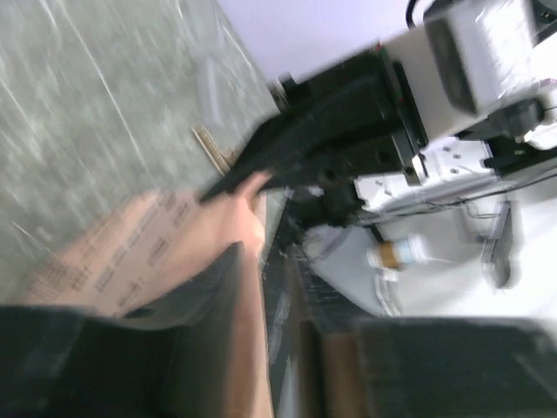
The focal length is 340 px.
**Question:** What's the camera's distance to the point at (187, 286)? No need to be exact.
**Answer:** The point at (187, 286) sits about 0.10 metres away.

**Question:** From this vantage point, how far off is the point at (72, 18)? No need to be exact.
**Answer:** Maybe 0.38 metres.

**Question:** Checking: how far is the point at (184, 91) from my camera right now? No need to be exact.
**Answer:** The camera is 0.51 metres from the point at (184, 91).

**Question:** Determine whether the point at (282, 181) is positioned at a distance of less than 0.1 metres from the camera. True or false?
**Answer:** false

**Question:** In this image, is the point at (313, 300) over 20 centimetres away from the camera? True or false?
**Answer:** false

